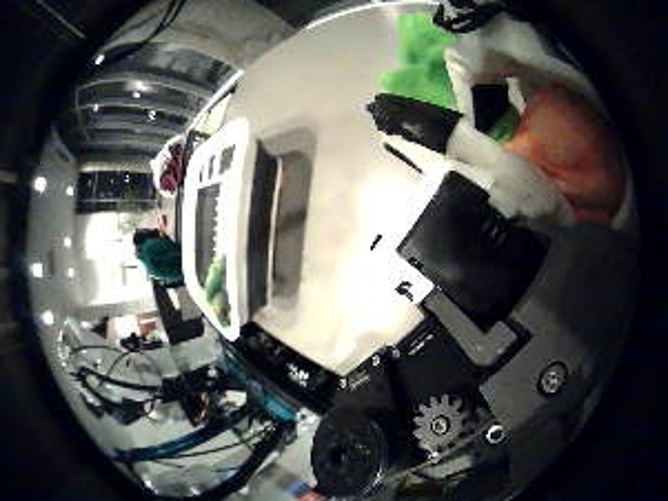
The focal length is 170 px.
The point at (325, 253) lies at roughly 10.9 in from the camera.
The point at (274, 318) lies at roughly 14.2 in from the camera.
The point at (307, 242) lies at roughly 11.6 in from the camera.
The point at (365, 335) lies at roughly 9.8 in from the camera.
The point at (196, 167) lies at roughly 12.8 in from the camera.
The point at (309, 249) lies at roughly 11.5 in from the camera.
